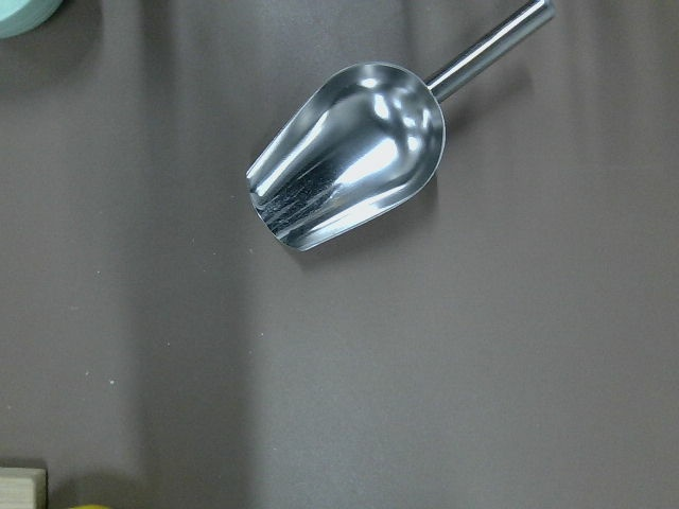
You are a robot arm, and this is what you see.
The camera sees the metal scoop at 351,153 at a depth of 14 in.
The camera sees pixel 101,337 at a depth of 14 in.
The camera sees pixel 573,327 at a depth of 15 in.
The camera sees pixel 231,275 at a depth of 15 in.
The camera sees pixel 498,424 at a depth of 15 in.
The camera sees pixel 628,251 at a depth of 15 in.
